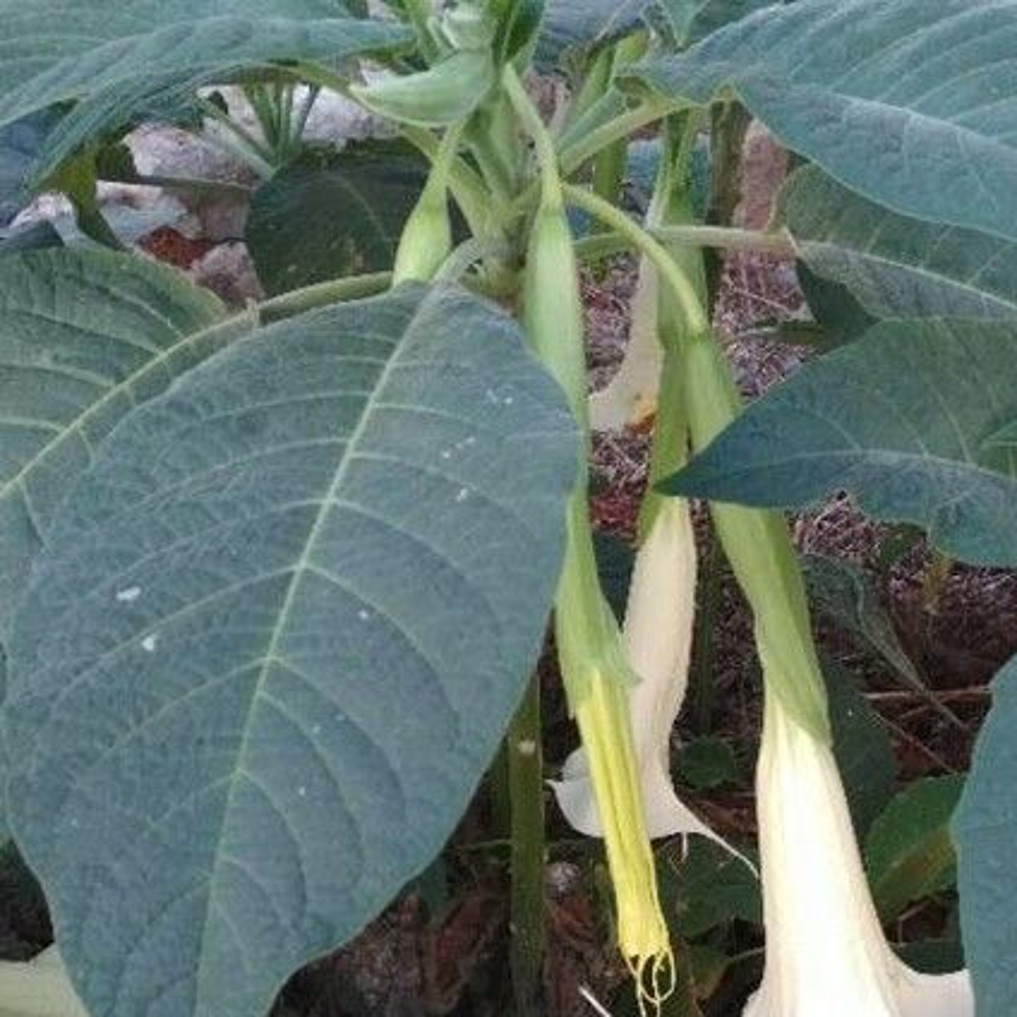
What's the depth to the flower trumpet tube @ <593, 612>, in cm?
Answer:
97.2
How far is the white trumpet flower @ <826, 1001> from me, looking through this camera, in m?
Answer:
1.038
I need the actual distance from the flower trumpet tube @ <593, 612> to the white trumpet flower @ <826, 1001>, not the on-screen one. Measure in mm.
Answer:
158
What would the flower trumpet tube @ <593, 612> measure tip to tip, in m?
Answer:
0.292
